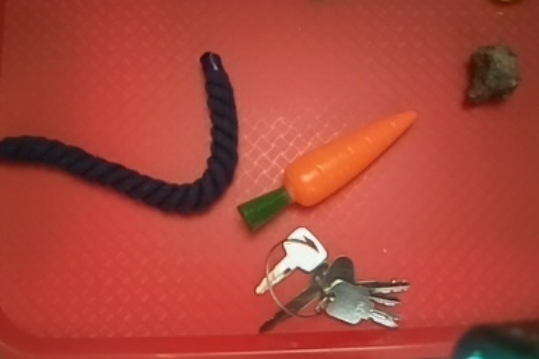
Ignore everything else; how wide is the rock? No need to be exact. 3 cm.
What's the range from the camera to the keys? No need to be exact. 29 cm.
Find the real distance, not the image one, between the toy carrot seen at (342, 162) and the rock seen at (496, 74). No need to be exact. 11 cm.
what depth is the red tray at
No need to be exact. 31 cm.
